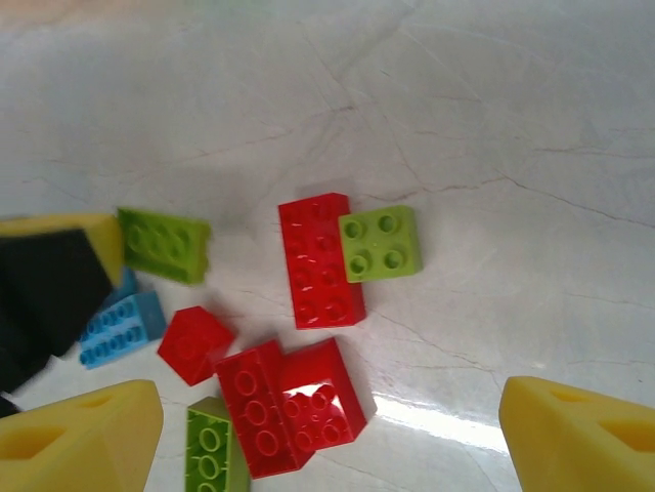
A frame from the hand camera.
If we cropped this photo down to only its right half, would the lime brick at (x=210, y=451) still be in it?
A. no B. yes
A.

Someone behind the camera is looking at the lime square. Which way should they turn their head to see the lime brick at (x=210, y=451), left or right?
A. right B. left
B.

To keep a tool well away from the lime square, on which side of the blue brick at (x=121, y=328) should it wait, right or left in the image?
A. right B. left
B.

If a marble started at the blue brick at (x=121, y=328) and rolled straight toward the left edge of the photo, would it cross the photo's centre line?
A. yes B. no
B.

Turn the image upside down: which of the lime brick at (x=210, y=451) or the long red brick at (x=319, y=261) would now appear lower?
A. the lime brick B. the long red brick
B.

